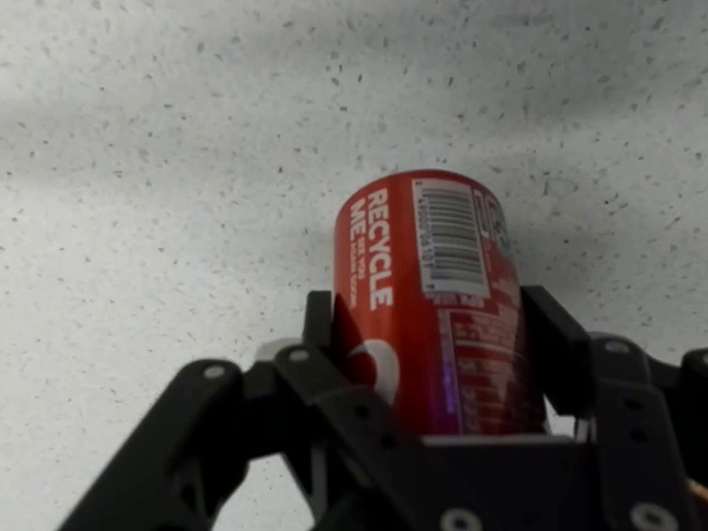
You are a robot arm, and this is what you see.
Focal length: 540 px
(1) 26 centimetres: is the red can seen at (428, 294) farther than that from the camera? Yes or no?
Solution: No.
(2) what is distance of point (59, 70) to the camera
Give it in cm.
Solution: 18.3
(3) Range to point (546, 172) in cm?
Solution: 20.1
(4) Seen from the camera, which is farther off, point (74, 486) or point (433, 267)?
Solution: point (74, 486)
(5) Which sits in front relative to the camera, point (44, 94) or point (387, 237)?
Solution: point (387, 237)
(6) Say how far point (604, 164) is from the red can seen at (428, 294). Give it in cm.
Solution: 10.1
(7) Find the depth of point (604, 164). Give it in cm.
Solution: 19.8
(8) Please determine how far apart point (387, 237) and point (546, 172) are. Give it in cm.
Solution: 8.2
